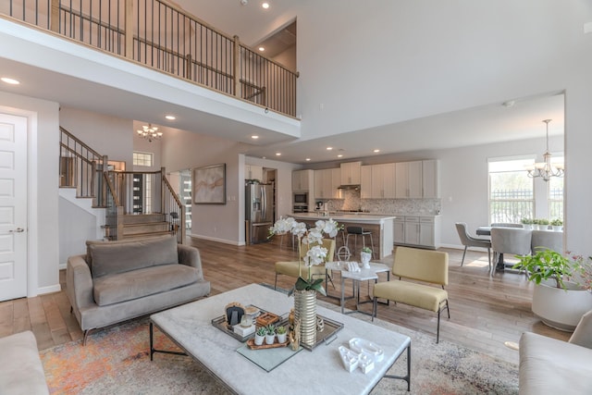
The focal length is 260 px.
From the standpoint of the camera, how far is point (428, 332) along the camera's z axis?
8.42 feet

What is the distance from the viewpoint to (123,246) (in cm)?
310

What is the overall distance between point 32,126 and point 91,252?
6.90 feet

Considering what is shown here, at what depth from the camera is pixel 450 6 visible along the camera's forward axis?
146 inches

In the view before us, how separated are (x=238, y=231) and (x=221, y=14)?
542 centimetres

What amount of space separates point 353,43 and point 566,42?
2.94 meters

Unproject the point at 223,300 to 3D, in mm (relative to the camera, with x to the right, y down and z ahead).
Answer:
(-656, 927, 2363)

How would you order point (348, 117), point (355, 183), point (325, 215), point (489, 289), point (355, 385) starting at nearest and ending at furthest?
1. point (355, 385)
2. point (489, 289)
3. point (348, 117)
4. point (325, 215)
5. point (355, 183)

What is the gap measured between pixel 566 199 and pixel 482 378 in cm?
230

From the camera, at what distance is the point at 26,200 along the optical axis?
11.5 feet

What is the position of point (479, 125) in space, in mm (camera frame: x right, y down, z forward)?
(3194, -1255, 4551)

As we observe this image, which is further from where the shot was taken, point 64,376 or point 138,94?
point 138,94

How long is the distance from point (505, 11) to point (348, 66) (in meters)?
2.31

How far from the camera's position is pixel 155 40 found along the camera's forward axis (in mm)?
7363

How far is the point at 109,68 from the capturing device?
3064 millimetres

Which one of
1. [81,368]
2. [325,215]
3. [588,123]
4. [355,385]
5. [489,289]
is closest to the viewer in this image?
[355,385]

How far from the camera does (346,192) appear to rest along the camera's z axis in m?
8.83

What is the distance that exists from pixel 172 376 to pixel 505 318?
338 centimetres

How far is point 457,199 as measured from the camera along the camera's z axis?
6.74 meters

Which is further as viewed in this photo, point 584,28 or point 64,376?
point 584,28

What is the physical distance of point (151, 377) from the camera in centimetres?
193

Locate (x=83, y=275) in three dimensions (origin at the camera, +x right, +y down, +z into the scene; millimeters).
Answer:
(-2060, 754, 2539)
